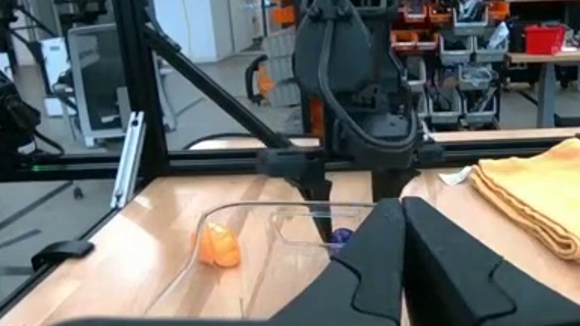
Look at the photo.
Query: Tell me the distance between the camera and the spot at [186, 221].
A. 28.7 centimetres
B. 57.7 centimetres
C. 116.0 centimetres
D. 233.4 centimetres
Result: B.
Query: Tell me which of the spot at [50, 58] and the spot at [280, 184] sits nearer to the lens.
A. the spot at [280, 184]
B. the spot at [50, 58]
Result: A.
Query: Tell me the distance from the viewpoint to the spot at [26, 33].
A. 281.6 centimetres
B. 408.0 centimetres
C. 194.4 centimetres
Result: A.
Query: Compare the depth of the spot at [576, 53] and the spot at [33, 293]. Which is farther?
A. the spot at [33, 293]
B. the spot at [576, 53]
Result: B.
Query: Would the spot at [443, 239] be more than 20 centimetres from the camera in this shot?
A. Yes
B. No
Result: B.
